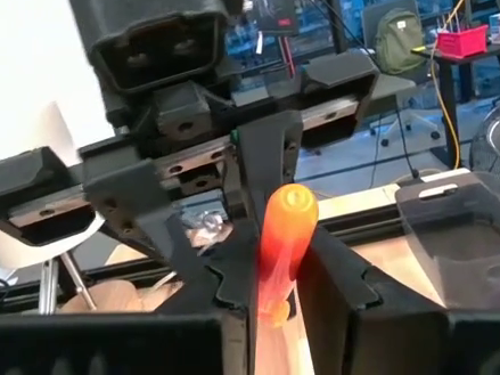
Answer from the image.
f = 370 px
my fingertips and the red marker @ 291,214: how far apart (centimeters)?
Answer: 4 cm away.
